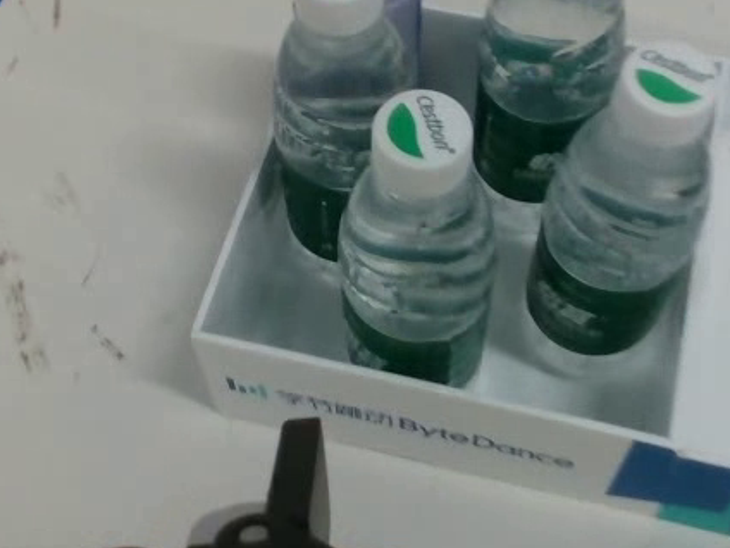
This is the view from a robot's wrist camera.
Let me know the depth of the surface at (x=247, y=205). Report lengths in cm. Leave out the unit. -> 44.9
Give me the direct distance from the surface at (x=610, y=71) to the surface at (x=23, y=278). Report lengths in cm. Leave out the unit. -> 29.7
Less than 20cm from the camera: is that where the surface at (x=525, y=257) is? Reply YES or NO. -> NO
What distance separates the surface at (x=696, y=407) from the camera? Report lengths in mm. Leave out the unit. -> 397
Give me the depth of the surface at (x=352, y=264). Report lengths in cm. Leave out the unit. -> 37.4
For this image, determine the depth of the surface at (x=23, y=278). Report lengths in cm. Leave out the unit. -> 52.0
